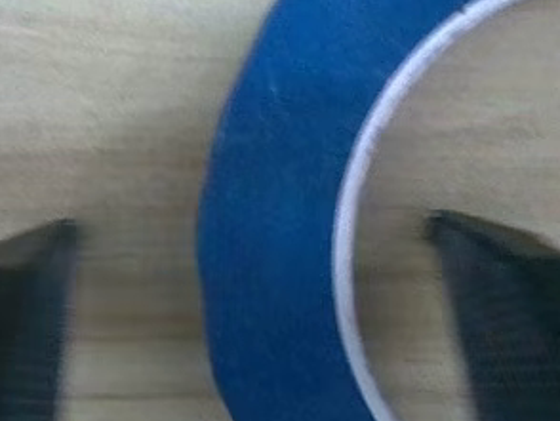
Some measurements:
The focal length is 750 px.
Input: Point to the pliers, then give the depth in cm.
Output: no pliers in this image
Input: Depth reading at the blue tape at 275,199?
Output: roughly 10.2 cm
